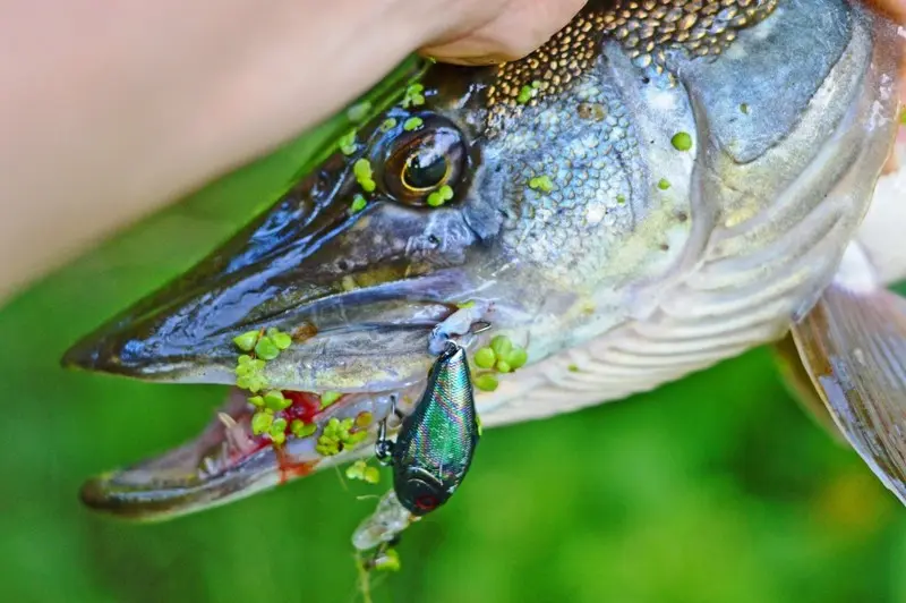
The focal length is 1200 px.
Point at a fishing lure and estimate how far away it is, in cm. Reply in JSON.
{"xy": [435, 436], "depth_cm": 29.0}
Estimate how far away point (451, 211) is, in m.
0.29
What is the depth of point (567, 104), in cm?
29.0
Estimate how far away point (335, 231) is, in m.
0.30
